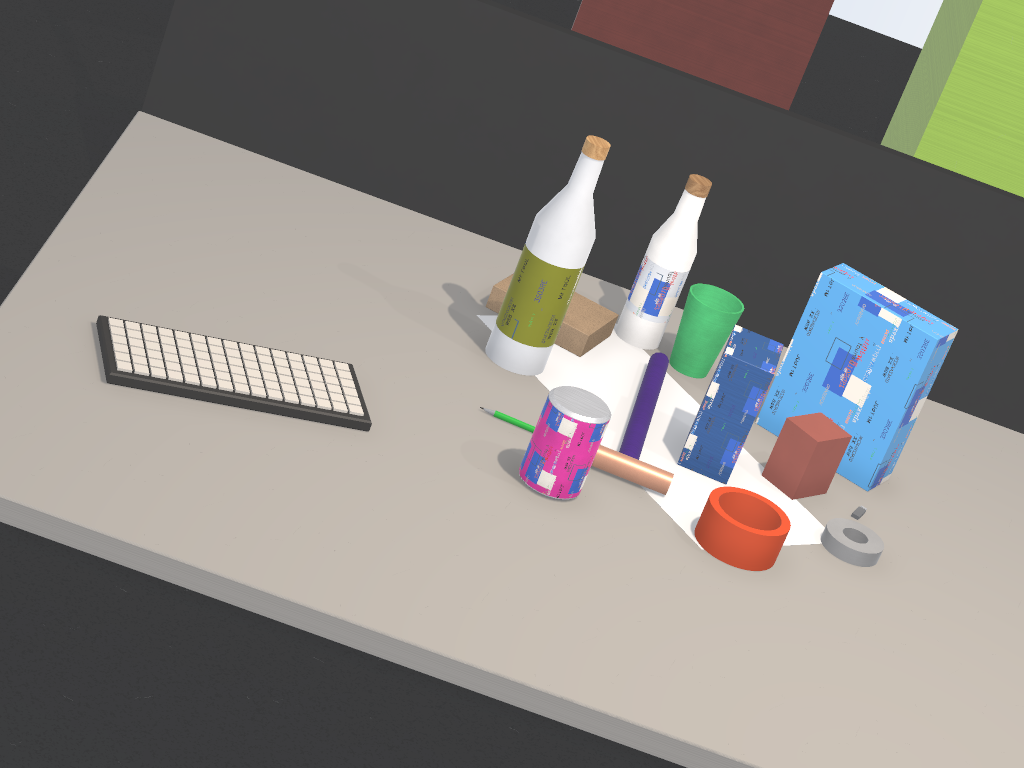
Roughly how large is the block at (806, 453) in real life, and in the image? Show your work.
Actual size ≈ 10.7 cm
Endpoints: (788, 495), (824, 415)
Size in pixels = √((824 - 788)² + (495 - 415)²) = 88 px
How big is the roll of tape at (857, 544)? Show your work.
Actual size ≈ 7.0 cm
Endpoints: (825, 528), (879, 556)
Size in pixels = √((879 - 825)² + (556 - 528)²) = 61 px
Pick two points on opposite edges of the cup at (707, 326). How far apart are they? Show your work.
Actual size ≈ 12.0 cm
Endpoints: (691, 376), (720, 288)
Size in pixels = √((720 - 691)² + (376 - 288)²) = 93 px
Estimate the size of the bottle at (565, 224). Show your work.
Actual size ≈ 30.7 cm
Endpoints: (510, 370), (599, 137)
Size in pixels = √((599 - 510)² + (370 - 137)²) = 249 px
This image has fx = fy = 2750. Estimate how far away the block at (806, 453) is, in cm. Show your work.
Depth = focal length · actual size / size in pixels = 2750 · 10.7 / 88 = 334.4 cm
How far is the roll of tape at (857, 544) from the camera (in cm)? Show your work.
Depth = focal length · actual size / size in pixels = 2750 · 7.0 / 61 = 315.6 cm
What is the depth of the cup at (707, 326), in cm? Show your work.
Depth = focal length · actual size / size in pixels = 2750 · 12.0 / 93 = 354.8 cm
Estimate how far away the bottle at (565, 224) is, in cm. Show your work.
Depth = focal length · actual size / size in pixels = 2750 · 30.7 / 249 = 339.1 cm
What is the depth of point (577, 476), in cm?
305.8
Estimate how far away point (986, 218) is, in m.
3.67
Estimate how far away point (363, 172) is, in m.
3.74
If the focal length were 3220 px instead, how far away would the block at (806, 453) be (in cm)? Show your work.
Depth = focal length · actual size / size in pixels = 3220 · 10.7 / 88 = 391.5 cm
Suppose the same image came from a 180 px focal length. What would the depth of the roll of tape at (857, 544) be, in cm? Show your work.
Depth = focal length · actual size / size in pixels = 180 · 7.0 / 61 = 20.7 cm
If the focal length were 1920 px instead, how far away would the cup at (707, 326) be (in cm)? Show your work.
Depth = focal length · actual size / size in pixels = 1920 · 12.0 / 93 = 247.7 cm
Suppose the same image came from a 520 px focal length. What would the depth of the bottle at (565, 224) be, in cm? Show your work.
Depth = focal length · actual size / size in pixels = 520 · 30.7 / 249 = 64.1 cm
